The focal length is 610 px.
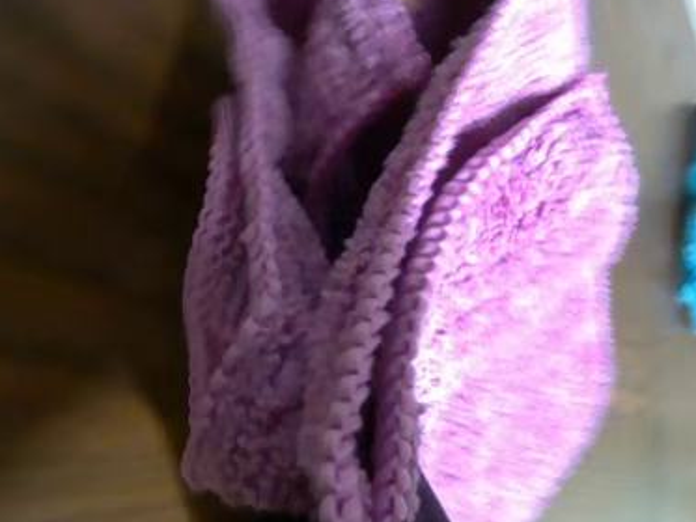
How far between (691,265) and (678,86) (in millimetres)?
152

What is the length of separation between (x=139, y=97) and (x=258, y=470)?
0.229 ft

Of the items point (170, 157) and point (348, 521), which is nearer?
point (348, 521)

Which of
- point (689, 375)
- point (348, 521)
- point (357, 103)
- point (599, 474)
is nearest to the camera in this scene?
point (348, 521)

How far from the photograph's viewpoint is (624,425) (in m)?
0.42

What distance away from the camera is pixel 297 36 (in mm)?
126

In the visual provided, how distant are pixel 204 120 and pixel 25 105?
3.6cm

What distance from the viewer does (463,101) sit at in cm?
11.2

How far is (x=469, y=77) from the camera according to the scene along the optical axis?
11.1 cm

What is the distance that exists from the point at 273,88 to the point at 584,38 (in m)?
0.24

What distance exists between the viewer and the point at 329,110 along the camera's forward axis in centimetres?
11.6

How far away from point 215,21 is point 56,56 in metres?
0.04

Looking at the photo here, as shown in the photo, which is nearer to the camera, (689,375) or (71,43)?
(71,43)

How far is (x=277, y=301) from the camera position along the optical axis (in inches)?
3.87

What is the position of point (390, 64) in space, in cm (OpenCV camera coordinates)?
(0.8, -3.7, 11.3)

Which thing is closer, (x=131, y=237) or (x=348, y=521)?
(x=348, y=521)

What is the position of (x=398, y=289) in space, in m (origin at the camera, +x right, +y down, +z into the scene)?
(0.007, 0.004, 0.090)

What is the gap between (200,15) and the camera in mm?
121

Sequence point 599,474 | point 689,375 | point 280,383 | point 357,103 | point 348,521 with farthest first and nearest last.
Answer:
point 689,375
point 599,474
point 357,103
point 280,383
point 348,521

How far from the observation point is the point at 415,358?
3.43 inches

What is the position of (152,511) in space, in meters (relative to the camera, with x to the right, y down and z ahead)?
(-0.039, 0.050, 0.121)

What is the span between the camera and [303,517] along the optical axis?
67mm

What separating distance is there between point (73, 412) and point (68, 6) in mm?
70
